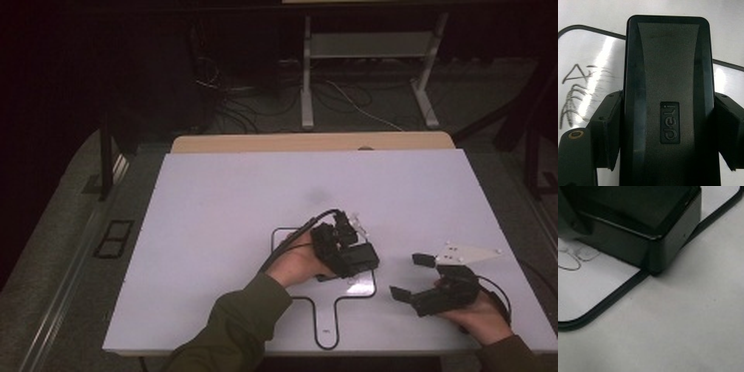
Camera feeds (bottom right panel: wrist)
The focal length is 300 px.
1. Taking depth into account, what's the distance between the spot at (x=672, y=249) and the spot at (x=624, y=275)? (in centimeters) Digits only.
3.0
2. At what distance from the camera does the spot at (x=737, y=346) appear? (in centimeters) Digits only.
14.1
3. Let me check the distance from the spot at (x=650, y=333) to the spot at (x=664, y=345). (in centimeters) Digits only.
0.9
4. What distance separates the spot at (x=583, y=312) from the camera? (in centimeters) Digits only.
15.2
